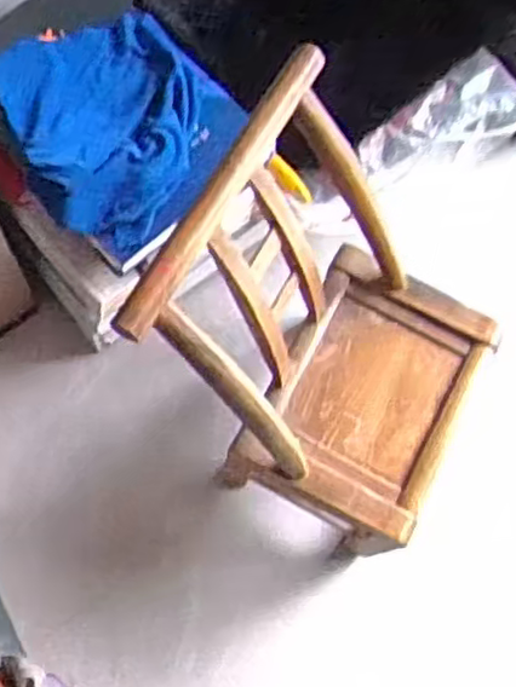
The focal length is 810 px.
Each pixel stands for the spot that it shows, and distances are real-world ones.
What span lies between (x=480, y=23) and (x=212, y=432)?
812 mm

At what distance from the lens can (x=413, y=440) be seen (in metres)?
1.236

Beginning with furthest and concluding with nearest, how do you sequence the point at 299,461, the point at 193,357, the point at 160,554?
the point at 160,554 > the point at 299,461 > the point at 193,357

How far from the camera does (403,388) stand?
1252mm

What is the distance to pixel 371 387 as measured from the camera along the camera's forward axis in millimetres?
1257

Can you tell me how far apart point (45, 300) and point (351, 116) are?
0.688 m

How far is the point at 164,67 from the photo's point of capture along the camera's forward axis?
119.7cm

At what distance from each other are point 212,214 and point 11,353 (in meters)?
0.787

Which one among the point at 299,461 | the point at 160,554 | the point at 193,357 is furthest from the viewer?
the point at 160,554

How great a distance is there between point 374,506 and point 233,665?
0.420 metres

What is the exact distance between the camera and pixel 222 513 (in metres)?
1.444

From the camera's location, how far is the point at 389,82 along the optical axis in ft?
4.518

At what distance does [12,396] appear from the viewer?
1531mm

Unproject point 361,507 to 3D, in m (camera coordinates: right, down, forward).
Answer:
(0.153, 0.243, 1.196)

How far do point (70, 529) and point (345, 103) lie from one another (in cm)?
90.8

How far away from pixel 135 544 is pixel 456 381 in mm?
650

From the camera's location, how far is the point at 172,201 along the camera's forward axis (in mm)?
1163

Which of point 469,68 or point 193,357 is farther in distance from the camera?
point 469,68

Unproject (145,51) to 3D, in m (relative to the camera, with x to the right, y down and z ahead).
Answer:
(-0.166, -0.432, 1.204)

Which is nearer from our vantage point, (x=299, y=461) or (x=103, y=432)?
(x=299, y=461)

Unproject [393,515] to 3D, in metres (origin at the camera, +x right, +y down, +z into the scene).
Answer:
(0.197, 0.253, 1.185)

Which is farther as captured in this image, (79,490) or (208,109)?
(79,490)

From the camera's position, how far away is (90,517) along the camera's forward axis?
4.892 ft
